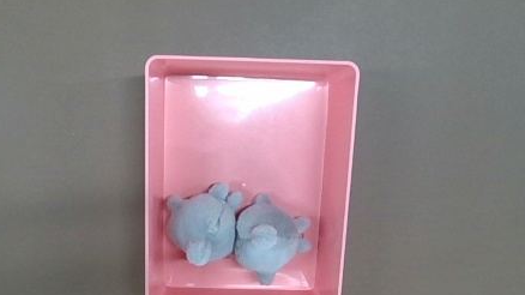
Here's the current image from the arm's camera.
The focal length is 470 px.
depth at the plush at (203,218) (m): 0.59
the plush at (203,218) width estimate (m): 0.09
the pink plastic bin at (259,125) depth (m): 0.63
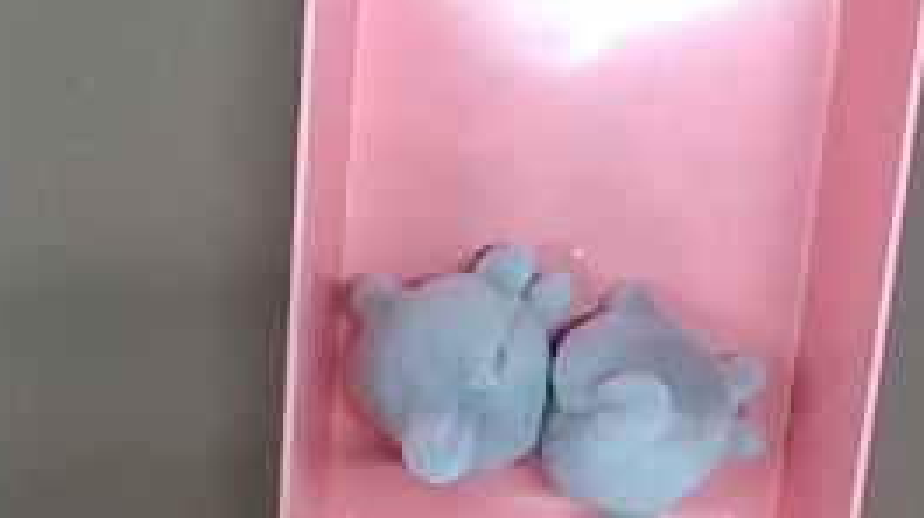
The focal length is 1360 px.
depth at the plush at (453,348) (m): 0.59
the pink plastic bin at (642,82) depth (m): 0.62
